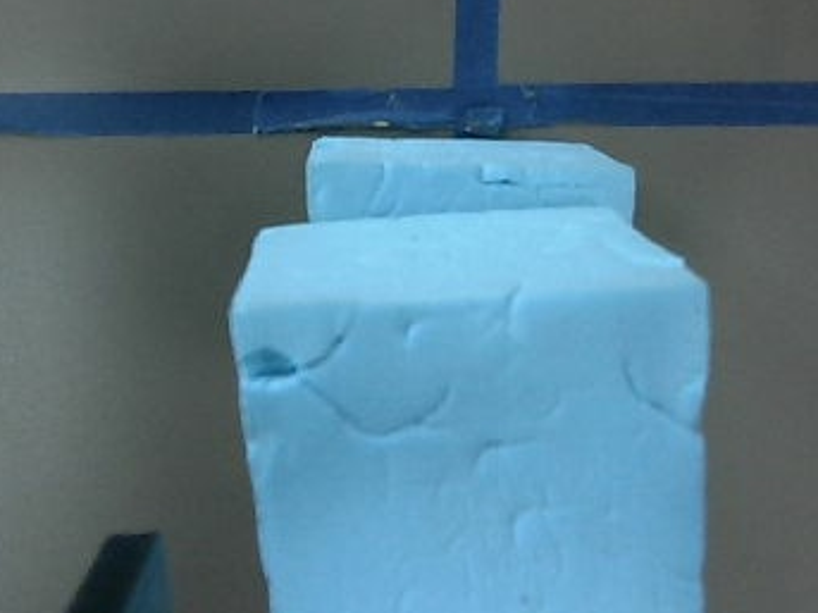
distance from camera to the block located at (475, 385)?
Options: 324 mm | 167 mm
167 mm
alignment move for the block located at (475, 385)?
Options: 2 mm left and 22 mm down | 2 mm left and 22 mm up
2 mm left and 22 mm up
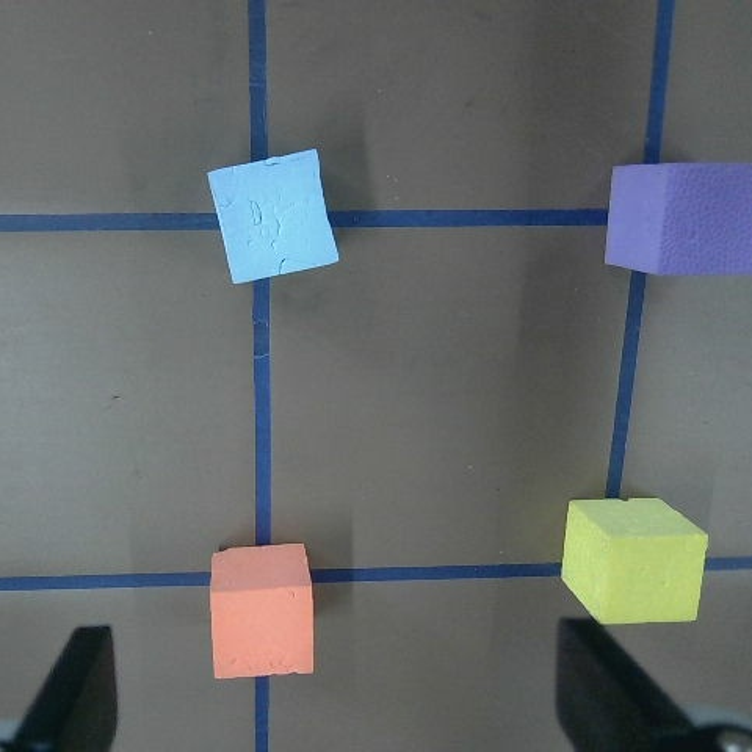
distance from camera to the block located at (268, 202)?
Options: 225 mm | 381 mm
381 mm
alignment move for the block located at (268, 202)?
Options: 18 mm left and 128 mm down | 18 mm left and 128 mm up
18 mm left and 128 mm up
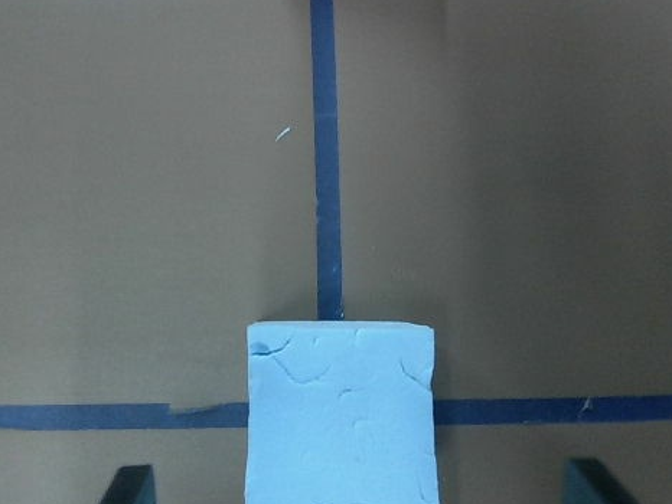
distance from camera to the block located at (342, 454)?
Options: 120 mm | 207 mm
207 mm
